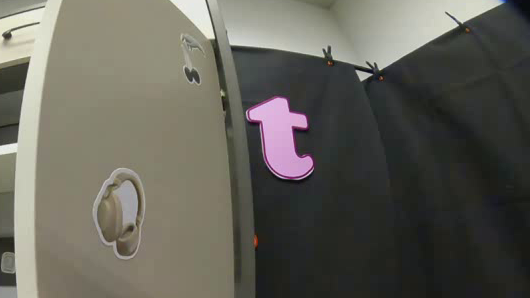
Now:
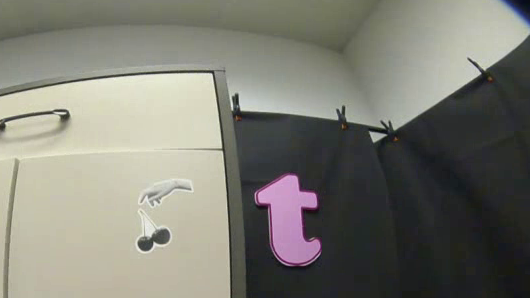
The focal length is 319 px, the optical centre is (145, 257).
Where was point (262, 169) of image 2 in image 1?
[253, 93]
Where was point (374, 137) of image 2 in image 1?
[361, 75]
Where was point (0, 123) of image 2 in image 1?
[6, 33]
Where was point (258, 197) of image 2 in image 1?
[250, 114]
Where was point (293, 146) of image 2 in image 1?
[282, 76]
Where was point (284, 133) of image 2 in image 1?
[273, 65]
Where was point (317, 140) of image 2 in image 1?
[305, 73]
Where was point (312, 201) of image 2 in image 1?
[302, 122]
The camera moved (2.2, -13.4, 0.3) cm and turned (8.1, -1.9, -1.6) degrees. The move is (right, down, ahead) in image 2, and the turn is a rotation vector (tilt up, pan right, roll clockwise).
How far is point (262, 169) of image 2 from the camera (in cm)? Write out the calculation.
In image 1: (253, 93)
Lens distortion: too large to triangulate
Estimated depth ≈ 83.2 cm
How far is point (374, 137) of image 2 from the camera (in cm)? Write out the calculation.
In image 1: (361, 75)
Lens distortion: too large to triangulate
Estimated depth ≈ 83.2 cm
